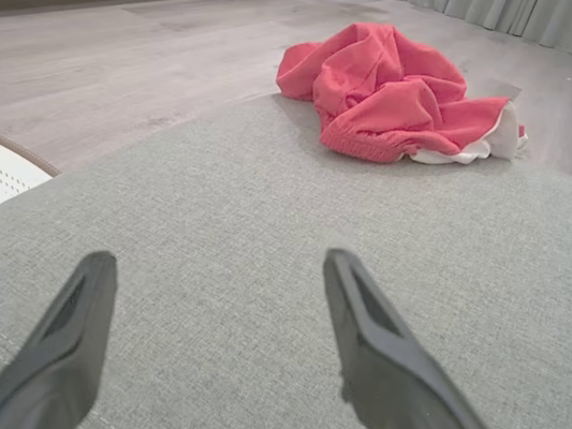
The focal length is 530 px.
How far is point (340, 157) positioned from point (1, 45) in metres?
1.455

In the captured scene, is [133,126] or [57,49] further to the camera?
[57,49]

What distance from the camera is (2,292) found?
25.8 centimetres

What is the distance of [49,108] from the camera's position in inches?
47.75

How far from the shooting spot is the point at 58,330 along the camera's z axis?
0.079 meters

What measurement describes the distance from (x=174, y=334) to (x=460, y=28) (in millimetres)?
3478

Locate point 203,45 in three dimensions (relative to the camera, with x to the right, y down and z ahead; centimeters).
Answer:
(-30.1, -61.4, 189.1)

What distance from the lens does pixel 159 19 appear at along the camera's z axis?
6.774ft

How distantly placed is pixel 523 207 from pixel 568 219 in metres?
0.033

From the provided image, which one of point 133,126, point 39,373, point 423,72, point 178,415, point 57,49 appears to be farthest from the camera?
point 57,49

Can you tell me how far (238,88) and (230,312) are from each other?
142.1 centimetres

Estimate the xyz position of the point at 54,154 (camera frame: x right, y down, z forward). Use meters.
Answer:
(-0.481, -0.125, 1.042)

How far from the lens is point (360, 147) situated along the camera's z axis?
1.354ft

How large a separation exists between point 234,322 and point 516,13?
12.544ft

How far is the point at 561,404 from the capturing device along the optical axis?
255mm

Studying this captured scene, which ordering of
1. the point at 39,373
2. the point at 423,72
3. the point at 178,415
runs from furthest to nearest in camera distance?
1. the point at 423,72
2. the point at 178,415
3. the point at 39,373

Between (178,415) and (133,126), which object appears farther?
(133,126)

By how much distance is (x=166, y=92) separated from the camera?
145.6 cm

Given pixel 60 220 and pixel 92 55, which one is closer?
pixel 60 220

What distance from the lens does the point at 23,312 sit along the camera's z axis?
0.248 m

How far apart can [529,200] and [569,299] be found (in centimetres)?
12.7

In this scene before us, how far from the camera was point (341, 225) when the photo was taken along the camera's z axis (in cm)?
34.0

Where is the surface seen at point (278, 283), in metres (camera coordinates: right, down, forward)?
(-0.004, 0.038, 0.286)
